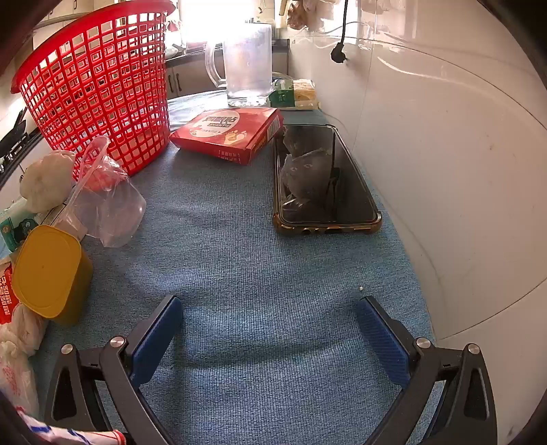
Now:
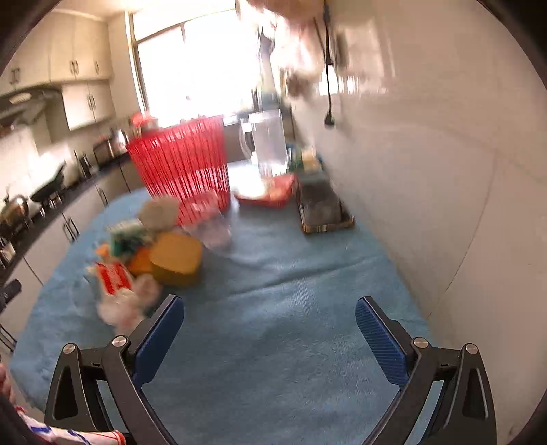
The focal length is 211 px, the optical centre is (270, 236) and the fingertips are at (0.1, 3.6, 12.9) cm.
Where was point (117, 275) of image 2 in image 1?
[7, 289]
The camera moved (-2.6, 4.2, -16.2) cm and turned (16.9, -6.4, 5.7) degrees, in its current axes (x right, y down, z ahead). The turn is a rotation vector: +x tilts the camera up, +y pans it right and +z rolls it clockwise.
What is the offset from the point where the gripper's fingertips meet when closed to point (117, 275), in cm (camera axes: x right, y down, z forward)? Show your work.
Match in image 1: (7, 289)
Lens distortion: too large to triangulate
Depth ≈ 23.3 cm
Right of the camera ≈ -21.2 cm
Down from the camera ≈ 5.3 cm
From the fingertips = (right, down, depth) - fingertips = (-21.2, 5.3, 23.3) - (0.1, 3.6, 12.9) = (-21.3, 1.7, 10.4) cm
Between the fingers? no
